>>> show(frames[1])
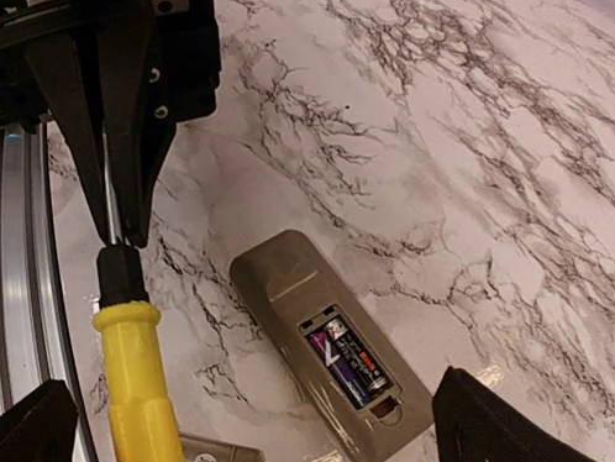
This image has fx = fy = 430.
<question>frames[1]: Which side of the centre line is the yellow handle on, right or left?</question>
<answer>left</answer>
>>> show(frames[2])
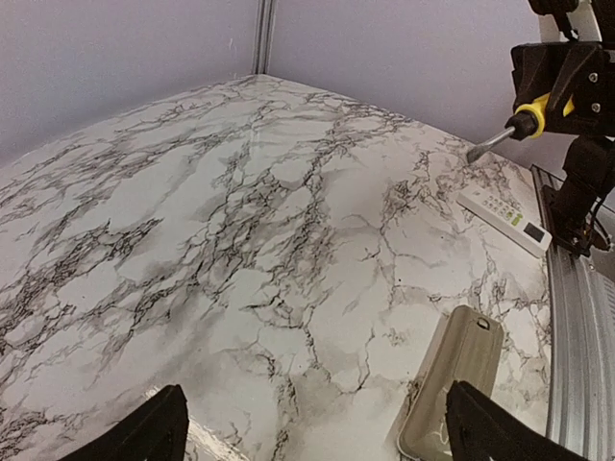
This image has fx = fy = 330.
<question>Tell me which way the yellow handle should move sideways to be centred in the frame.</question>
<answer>left</answer>
